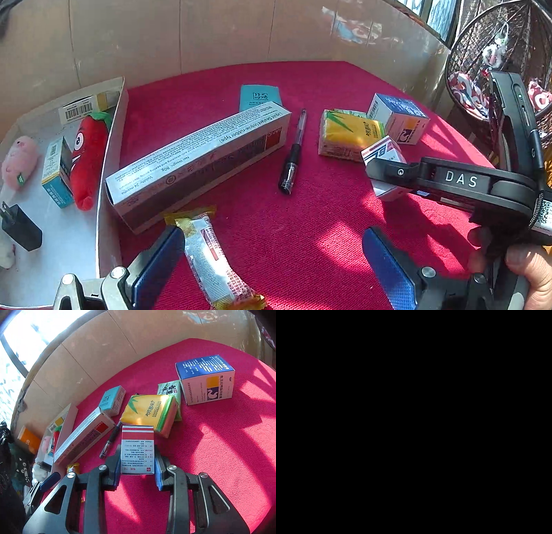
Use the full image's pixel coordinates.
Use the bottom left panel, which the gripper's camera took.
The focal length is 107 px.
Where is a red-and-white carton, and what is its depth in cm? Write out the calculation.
Location: (137, 447)
Endpoints: (120, 450), (154, 450)
Size in the image = 154 - 120 = 34 px
Physical size ≈ 3.2 cm
Distance from the camera = focal length · physical size / size in the image = 107 · 3.2 / 34 = 10.1 cm
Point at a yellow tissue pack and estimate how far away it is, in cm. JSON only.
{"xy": [151, 413], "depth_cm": 12.9}
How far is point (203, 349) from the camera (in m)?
0.21
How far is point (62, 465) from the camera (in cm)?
19.2
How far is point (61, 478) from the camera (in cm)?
18.4
